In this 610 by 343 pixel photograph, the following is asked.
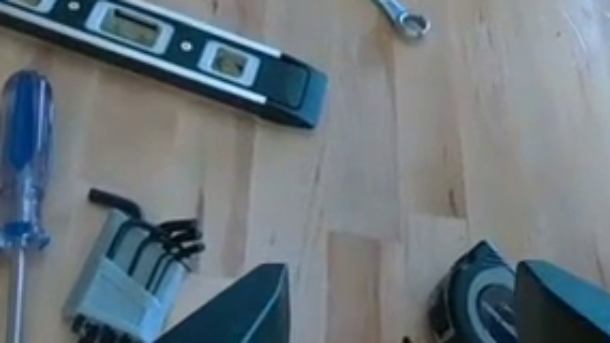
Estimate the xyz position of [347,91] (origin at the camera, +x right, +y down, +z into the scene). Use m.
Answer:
(0.027, -0.050, 0.429)

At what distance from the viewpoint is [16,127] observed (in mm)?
335

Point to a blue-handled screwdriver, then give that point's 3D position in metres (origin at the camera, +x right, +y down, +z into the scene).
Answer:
(24, 191), at (-0.128, 0.009, 0.325)

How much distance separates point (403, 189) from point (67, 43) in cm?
20.4

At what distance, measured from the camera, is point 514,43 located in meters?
0.492

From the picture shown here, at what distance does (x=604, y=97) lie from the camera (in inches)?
19.36

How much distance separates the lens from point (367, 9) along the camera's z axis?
467mm

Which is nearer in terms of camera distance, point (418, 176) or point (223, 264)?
point (223, 264)

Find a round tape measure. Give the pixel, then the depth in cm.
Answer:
(478,318), 33.7 cm

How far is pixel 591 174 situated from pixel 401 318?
0.181 meters

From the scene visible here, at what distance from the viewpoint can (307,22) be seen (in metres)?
0.447

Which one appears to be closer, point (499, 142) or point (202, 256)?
point (202, 256)

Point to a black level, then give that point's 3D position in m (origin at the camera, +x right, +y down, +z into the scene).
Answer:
(118, 28), at (-0.101, -0.078, 0.388)

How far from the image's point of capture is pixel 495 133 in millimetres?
446

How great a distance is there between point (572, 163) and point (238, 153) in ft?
0.735

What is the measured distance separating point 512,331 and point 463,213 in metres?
0.087

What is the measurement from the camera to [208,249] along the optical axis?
35.4 centimetres

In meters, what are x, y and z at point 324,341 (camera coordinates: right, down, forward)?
(0.010, 0.085, 0.347)

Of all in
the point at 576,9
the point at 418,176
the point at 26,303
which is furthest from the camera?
the point at 576,9

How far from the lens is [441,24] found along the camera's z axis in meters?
0.481
